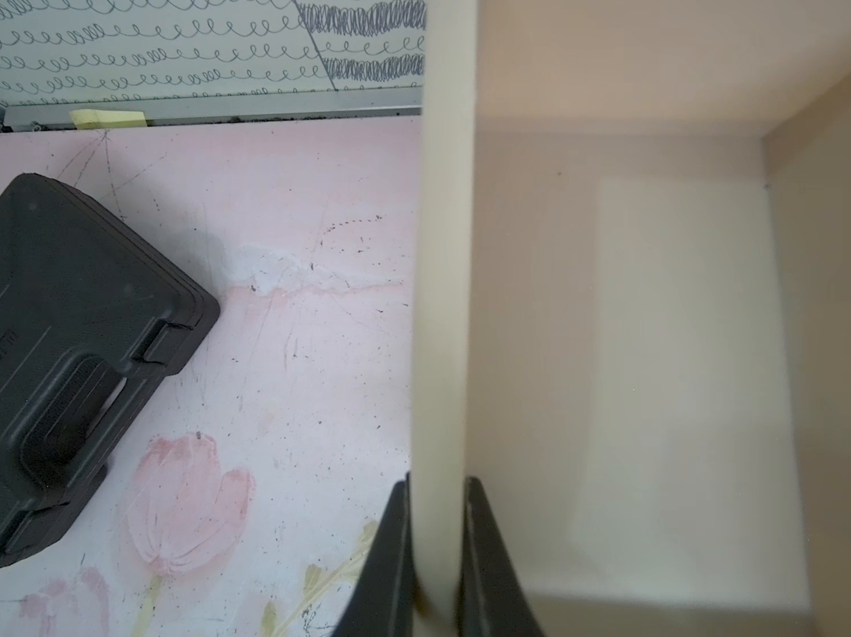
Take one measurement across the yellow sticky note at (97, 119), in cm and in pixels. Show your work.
Physical size ≈ 7.5 cm
Edge pixels: (71, 119), (145, 119)
Size in pixels = 145 − 71 = 74 px
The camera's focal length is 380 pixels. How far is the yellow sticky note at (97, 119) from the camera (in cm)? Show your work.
Distance = focal length × physical size ÷ size in pixels = 380 × 7.5 ÷ 74 = 38.5 cm
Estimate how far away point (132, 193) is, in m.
0.372
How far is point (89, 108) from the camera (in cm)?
39.9
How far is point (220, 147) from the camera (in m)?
0.375
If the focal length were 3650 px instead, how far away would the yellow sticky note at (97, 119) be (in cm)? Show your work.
Distance = focal length × physical size ÷ size in pixels = 3650 × 7.5 ÷ 74 = 369.9 cm
